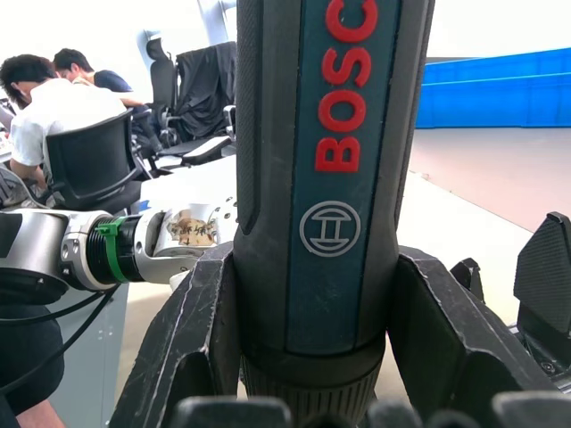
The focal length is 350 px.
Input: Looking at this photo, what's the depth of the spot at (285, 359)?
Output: About 77 millimetres
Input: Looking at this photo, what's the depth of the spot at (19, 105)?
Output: About 1264 millimetres
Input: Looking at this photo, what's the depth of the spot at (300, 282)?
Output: About 68 millimetres
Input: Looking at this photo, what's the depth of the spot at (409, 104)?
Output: About 61 millimetres
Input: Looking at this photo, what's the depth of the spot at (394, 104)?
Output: About 60 millimetres
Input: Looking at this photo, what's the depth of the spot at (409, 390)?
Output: About 74 millimetres
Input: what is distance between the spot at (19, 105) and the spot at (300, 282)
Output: About 1597 millimetres
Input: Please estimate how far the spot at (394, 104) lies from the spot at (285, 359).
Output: About 57 millimetres
